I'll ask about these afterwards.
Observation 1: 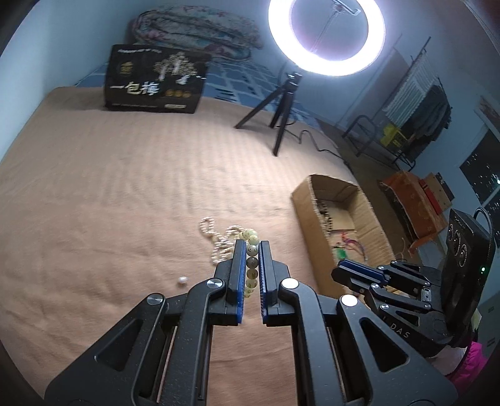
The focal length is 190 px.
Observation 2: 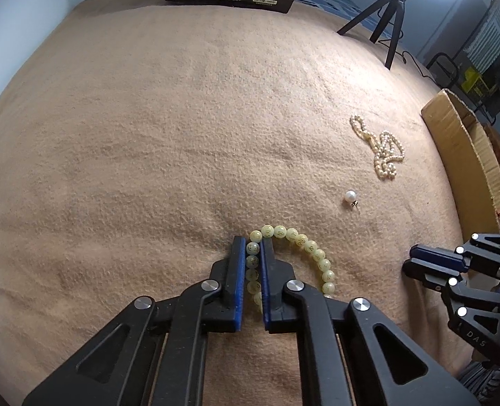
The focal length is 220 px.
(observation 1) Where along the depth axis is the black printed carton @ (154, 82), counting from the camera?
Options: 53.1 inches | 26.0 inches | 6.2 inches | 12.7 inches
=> 12.7 inches
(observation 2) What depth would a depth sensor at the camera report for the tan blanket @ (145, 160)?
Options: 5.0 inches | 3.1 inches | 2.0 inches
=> 5.0 inches
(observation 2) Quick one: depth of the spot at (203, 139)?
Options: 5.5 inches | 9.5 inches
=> 5.5 inches
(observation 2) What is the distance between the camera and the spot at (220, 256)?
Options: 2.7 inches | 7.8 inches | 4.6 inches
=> 4.6 inches
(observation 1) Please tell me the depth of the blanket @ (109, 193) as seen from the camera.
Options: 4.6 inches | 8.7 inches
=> 8.7 inches
